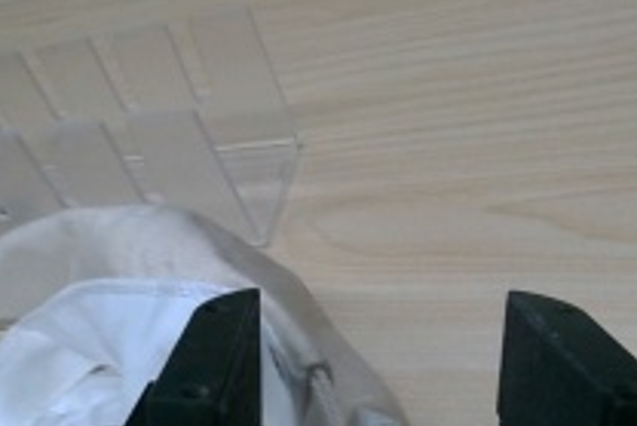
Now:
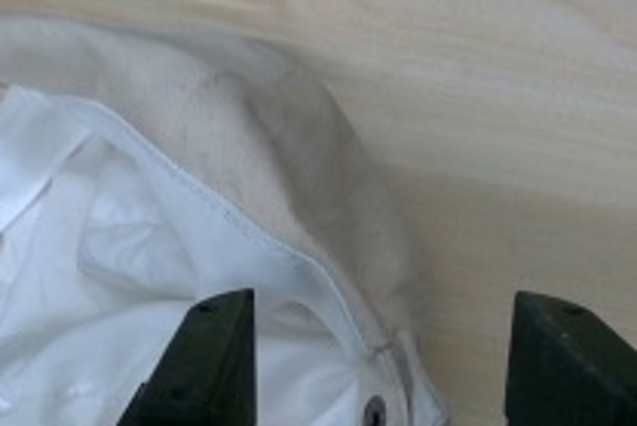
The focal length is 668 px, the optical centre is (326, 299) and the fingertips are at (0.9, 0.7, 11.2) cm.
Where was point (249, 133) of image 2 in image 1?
[193, 231]
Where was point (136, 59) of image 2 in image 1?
[96, 211]
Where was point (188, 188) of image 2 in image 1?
[149, 294]
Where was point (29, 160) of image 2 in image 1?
[12, 406]
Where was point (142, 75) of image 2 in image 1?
[104, 218]
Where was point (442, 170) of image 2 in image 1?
[432, 367]
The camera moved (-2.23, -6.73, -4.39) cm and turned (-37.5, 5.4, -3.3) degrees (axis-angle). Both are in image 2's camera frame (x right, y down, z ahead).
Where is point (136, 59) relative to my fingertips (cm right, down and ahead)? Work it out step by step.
In image 1: (96, 211)
Lens distortion: small
Corrected for the turn = (96, 211) rotated by (37.5, -5.4, 3.3) degrees = (-72, -418)
Shift in y = -418 - 59 = -477 px
Pixels from centre = -418 - 299 = -717 px
Depth = (focal length × move down - pixels from centre × move ahead) / shift = (668 × (-6.73) - (-717) × (-4.39)) / (-477) = (-4495.64 - 3147.63) / (-477) = -7643.27 / (-477) = 16.0 cm
Right of the camera = (x - centre x) × depth / focal length = (136 - 326) × 16.0 / 668 = -4.6 cm
Down from the camera = (y - centre y) × depth / focal length = (59 - 299) × 16.0 / 668 = -5.7 cm
From the fingertips = (right, down, depth) - fingertips = (-4.6, -5.7, 16.0) - (0.9, 0.7, 11.2) = (-5.5, -6.4, 4.8) cm
Between the fingers? no
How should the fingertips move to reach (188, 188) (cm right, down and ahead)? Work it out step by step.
In image 1: (149, 294)
Lens distortion: small
Corrected for the turn = (149, 294) rotated by (37.5, -5.4, 3.3) degrees = (33, -250)
Shift in y = -250 - 188 = -438 px
Pixels from centre = -250 - 299 = -549 px
Depth = (focal length × move down - pixels from centre × move ahead) / shift = (668 × (-6.73) - (-549) × (-4.39)) / (-438) = (-4495.64 - 2410.11) / (-438) = -6905.75 / (-438) = 15.8 cm
Right of the camera = (x - centre x) × depth / focal length = (188 - 326) × 15.8 / 668 = -3.3 cm
Down from the camera = (y - centre y) × depth / focal length = (188 - 299) × 15.8 / 668 = -2.6 cm
From the fingertips = (right, down, depth) - fingertips = (-3.3, -2.6, 15.8) - (0.9, 0.7, 11.2) = (-4.2, -3.3, 4.6) cm
Between the fingers? no
